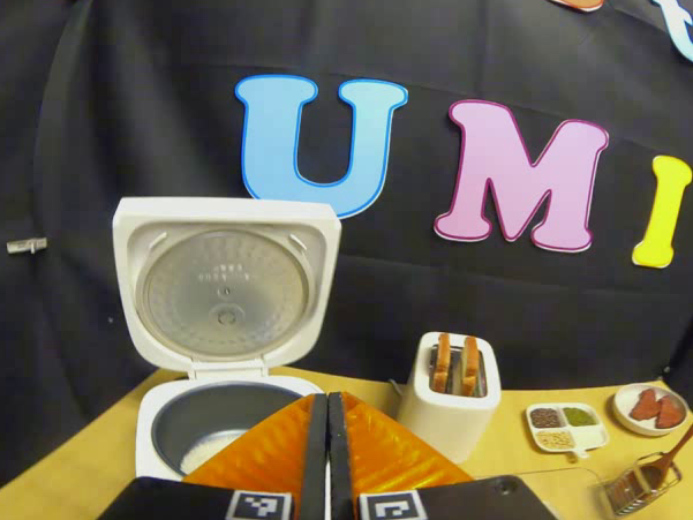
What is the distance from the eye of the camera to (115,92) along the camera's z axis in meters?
0.600

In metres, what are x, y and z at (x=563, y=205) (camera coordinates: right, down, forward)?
(0.432, -0.111, 0.634)

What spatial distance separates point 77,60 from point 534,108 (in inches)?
39.76

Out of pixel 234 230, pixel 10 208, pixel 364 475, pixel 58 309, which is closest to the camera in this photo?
pixel 364 475

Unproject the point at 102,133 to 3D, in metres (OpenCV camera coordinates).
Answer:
(-0.535, -0.306, 0.633)

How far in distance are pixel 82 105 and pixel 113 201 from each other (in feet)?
0.899

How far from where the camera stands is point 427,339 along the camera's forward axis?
581mm

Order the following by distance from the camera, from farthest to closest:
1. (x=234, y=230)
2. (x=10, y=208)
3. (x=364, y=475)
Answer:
(x=10, y=208) → (x=234, y=230) → (x=364, y=475)

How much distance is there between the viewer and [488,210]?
2.172 ft

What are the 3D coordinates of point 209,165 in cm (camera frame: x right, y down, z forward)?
(-27.4, -21.2, 67.8)

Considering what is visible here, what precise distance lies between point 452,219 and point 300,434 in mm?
613

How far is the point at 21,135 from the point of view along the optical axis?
527 millimetres

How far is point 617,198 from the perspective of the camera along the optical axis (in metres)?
0.612

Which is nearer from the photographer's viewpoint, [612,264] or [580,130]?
[580,130]

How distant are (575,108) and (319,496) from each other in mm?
795

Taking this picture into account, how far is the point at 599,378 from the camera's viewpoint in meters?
0.717

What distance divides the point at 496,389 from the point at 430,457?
1.343ft

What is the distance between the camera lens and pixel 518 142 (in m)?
0.618

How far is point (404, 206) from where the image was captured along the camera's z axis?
676 millimetres

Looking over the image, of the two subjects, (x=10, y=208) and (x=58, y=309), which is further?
(x=58, y=309)

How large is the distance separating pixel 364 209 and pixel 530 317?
1.425 feet

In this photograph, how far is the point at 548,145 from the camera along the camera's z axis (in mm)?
609
